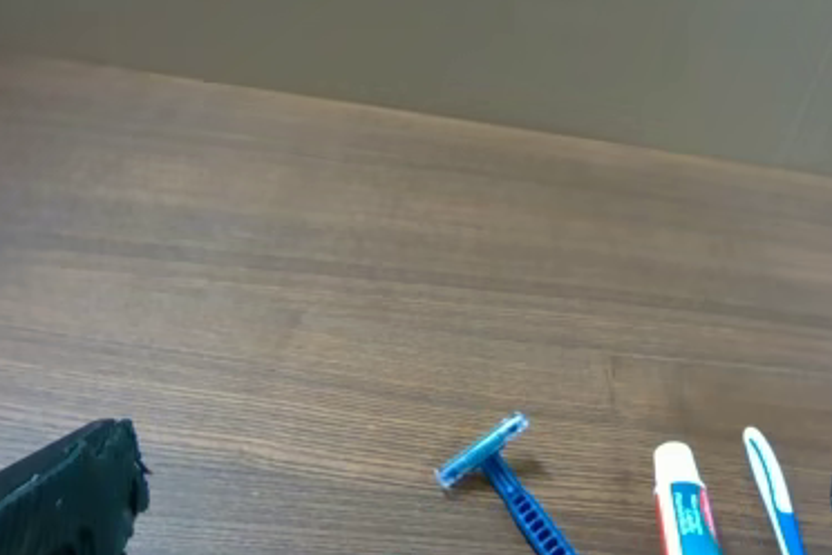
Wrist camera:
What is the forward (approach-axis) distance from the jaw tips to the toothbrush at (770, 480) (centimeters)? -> 15.6
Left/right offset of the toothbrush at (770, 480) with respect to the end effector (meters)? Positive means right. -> 0.120
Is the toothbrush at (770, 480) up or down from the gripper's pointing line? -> down
